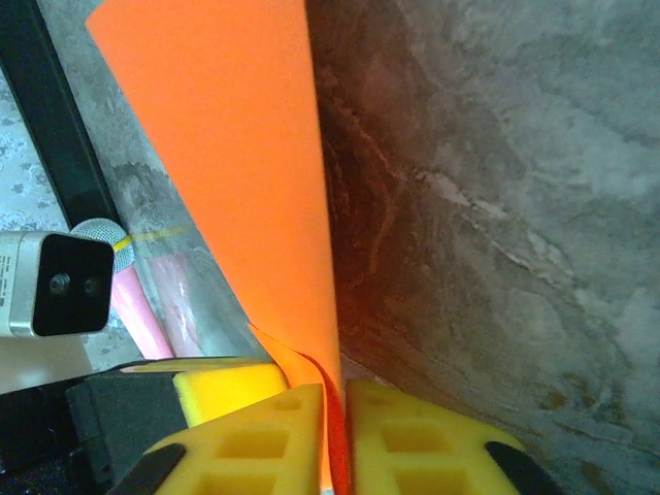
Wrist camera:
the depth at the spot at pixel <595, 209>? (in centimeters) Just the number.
4.8
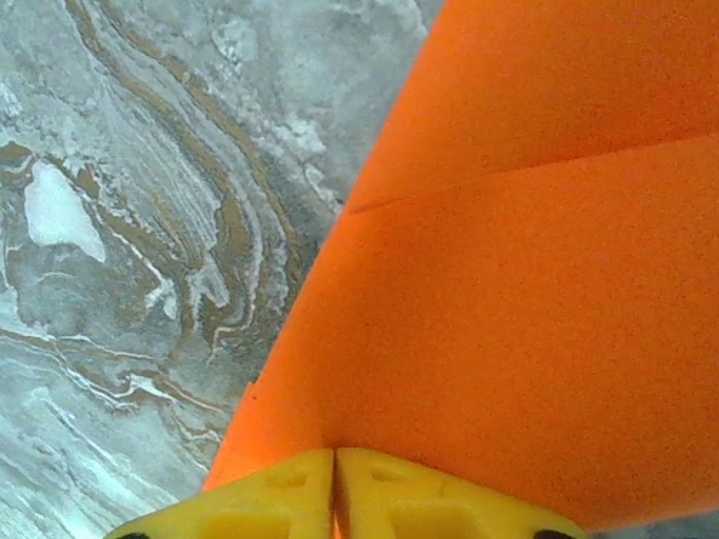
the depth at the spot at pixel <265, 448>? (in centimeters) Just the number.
9.6
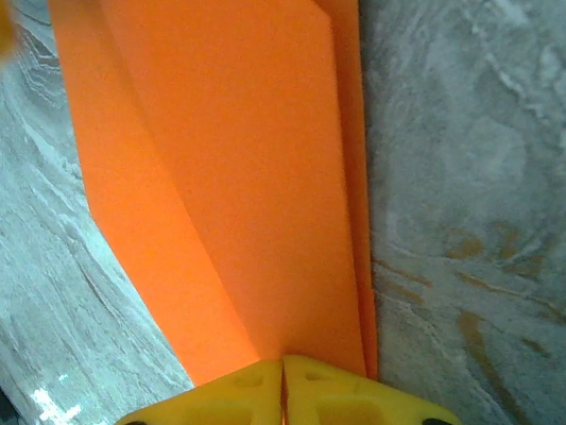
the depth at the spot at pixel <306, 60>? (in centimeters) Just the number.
6.4
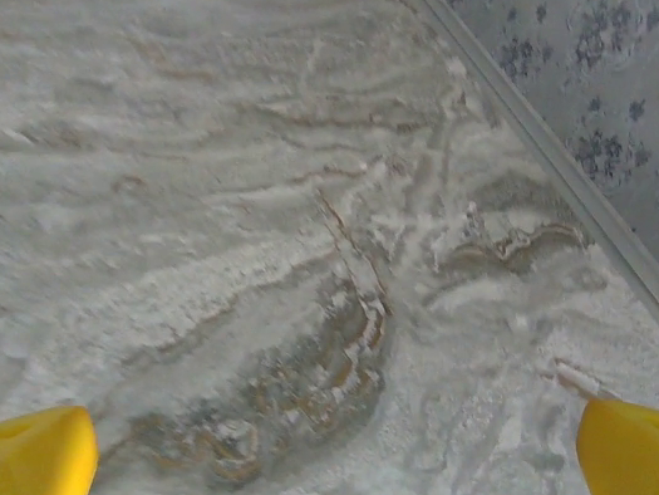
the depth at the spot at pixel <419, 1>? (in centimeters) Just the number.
39.1
